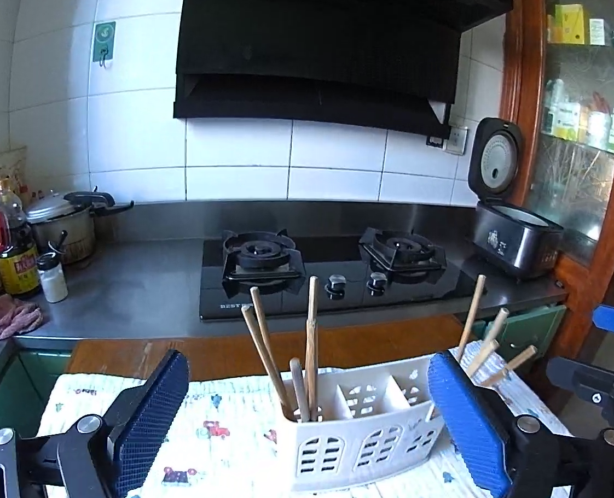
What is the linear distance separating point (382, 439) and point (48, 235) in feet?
2.997

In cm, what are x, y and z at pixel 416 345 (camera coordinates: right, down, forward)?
(21.0, 18.3, 60.6)

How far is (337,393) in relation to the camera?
0.329 m

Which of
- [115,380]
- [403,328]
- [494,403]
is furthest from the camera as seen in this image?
[403,328]

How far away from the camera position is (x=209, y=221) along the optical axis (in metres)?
1.049

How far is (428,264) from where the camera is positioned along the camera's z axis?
95.3cm

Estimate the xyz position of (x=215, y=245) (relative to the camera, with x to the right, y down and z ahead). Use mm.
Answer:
(-276, -11, 994)

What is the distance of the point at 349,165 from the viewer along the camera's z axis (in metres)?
1.116

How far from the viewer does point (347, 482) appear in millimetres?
320

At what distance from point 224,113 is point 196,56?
0.635ft

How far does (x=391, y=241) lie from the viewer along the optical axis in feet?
3.294

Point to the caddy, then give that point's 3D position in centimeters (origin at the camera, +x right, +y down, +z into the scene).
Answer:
(359, 433), at (4.9, 17.2, 27.8)

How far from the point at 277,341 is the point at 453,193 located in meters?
1.003

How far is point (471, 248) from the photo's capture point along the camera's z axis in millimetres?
1166

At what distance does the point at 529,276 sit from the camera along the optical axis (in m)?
0.912

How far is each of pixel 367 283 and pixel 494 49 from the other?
1.113m

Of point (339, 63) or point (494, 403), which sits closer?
point (494, 403)

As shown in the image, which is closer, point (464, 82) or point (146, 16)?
point (146, 16)
